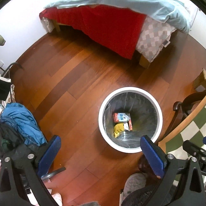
Query: nearer the camera? the white-rimmed trash bin at pixel (130,90) or the yellow wrapper at pixel (118,129)
Result: The white-rimmed trash bin
Query: In three-dimensional space, how far apart are the yellow wrapper at pixel (118,129) and the red-orange packet at pixel (129,125)?
Result: Approx. 74 mm
Query: Quick check: how far is the point at (75,107) from the point at (110,176)?
Result: Approx. 516 mm
Query: Determine whether the red blanket at pixel (107,23) is located at a distance greater than 290 mm from the camera. Reply YES or NO.
Result: YES
Query: Where along the depth axis is the red-orange packet at pixel (129,125), counting from the camera?
Result: Approx. 532 mm
Query: Depth estimate for the milk carton at pixel (121,117), please.
Result: Approx. 517 mm
Query: Next: the point at (51,31) or the dark chair leg at pixel (180,107), which is closer to the camera?
Result: The dark chair leg at pixel (180,107)
Query: Can you tell how far the point at (128,165) is from the camera?
Result: Approx. 502 mm
